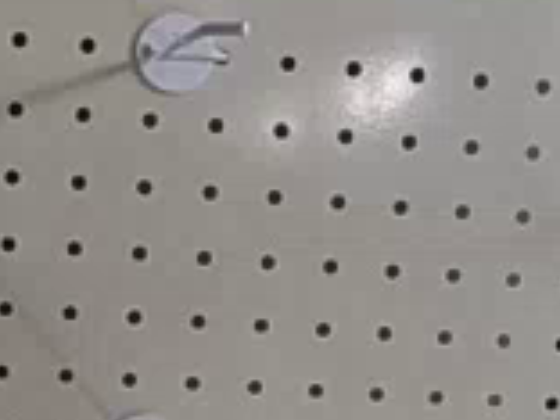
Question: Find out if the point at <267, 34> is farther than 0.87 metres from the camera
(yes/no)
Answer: No.

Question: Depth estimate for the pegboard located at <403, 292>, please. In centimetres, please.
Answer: Roughly 37.2 centimetres.

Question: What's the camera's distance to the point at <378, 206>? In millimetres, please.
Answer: Close to 367 millimetres.

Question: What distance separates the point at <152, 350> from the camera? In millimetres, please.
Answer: It's about 345 millimetres away.

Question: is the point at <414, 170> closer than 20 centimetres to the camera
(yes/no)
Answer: No.

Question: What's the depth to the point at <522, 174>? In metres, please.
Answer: Looks like 0.383 metres.

